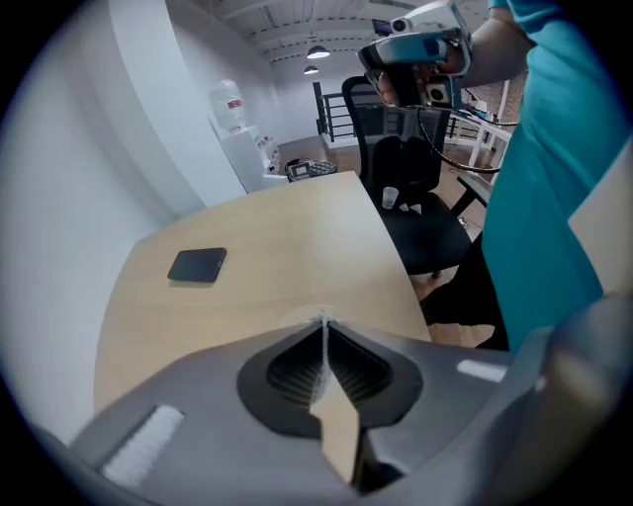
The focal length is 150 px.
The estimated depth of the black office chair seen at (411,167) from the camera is 611 millimeters.
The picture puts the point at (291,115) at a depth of 2913 millimeters.
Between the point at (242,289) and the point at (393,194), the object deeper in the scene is the point at (393,194).
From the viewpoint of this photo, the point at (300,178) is 1742 millimeters away.
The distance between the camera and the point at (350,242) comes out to 234 millimeters.
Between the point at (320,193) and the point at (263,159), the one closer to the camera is the point at (320,193).
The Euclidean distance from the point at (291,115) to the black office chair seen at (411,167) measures 3909 millimeters.
